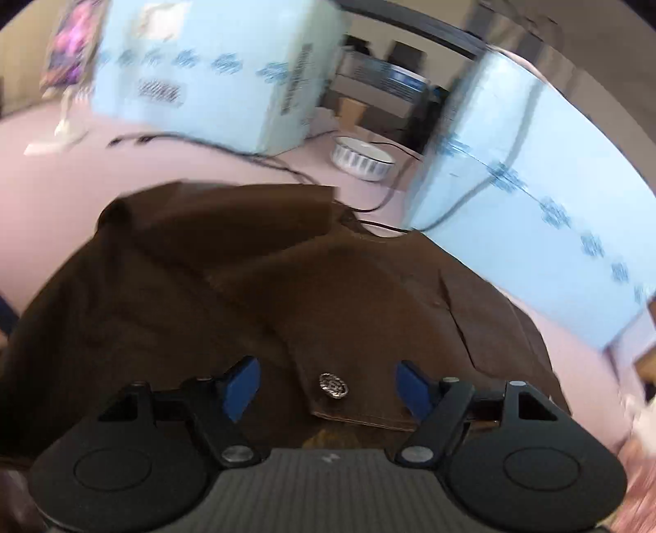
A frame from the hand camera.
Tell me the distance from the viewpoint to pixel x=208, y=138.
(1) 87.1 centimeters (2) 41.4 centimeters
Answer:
(2)
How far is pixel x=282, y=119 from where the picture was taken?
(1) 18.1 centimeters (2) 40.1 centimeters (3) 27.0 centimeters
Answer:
(2)
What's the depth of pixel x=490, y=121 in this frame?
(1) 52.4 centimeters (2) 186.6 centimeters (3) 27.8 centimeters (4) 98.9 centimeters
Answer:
(3)
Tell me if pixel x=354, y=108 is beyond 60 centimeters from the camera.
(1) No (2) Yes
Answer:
(2)
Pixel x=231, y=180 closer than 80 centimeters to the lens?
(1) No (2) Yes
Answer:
(2)
